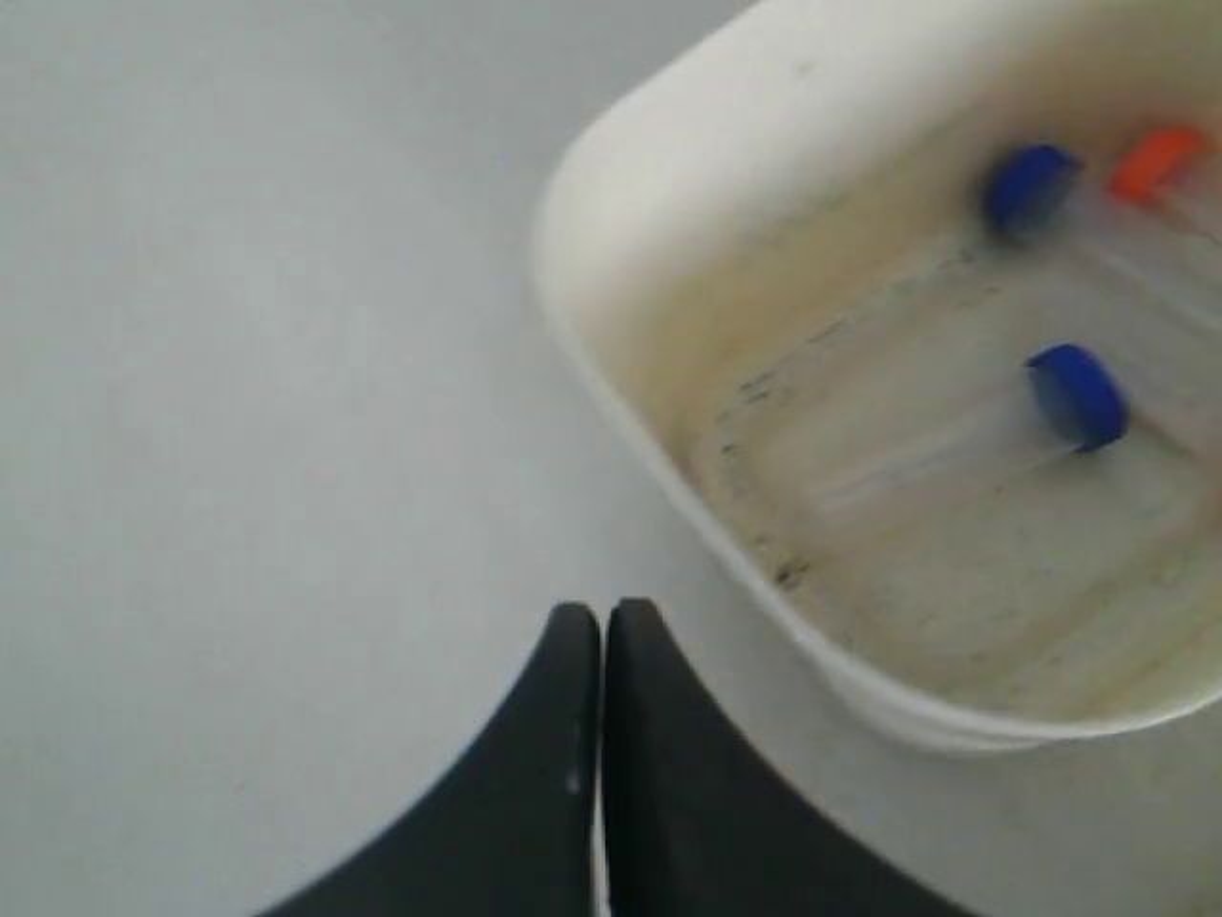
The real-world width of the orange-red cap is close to two centimetres.
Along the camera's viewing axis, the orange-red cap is thirty-four centimetres out.
